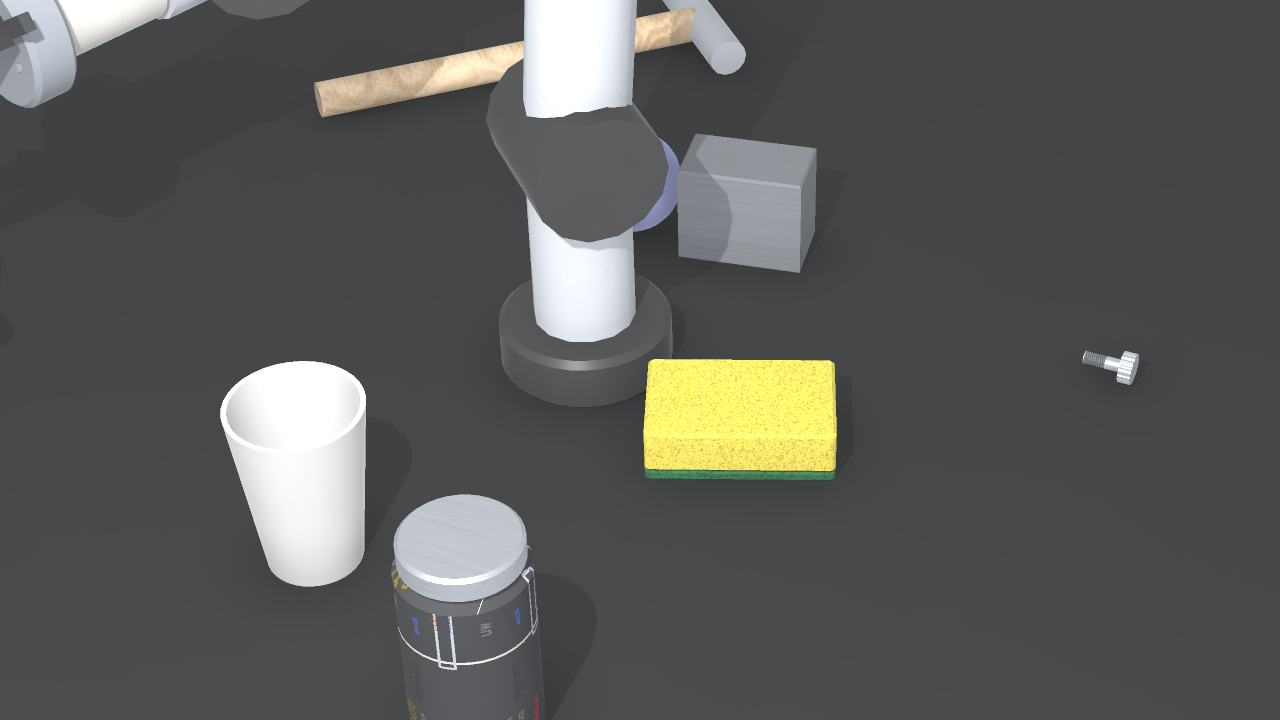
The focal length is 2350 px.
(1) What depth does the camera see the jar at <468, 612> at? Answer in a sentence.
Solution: Relative to the camera, the jar at <468, 612> sits at a depth of 1.11 m.
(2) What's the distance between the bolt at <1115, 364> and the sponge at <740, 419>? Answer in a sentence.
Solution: In the real scene, the bolt at <1115, 364> and the sponge at <740, 419> are separated by 0.24 m, point to point.
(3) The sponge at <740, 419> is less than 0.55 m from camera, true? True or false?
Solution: false
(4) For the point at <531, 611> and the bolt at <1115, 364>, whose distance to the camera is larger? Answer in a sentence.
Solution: Of the point at <531, 611> and the bolt at <1115, 364>, the one with the larger depth is the bolt at <1115, 364>.
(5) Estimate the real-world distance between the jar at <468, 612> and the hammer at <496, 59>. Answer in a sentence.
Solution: The 3D distance between the jar at <468, 612> and the hammer at <496, 59> comes to 0.66 m.
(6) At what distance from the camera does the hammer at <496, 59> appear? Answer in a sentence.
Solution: The hammer at <496, 59> lies at roughly 1.67 m from the camera.
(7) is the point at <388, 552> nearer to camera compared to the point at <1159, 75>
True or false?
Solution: true
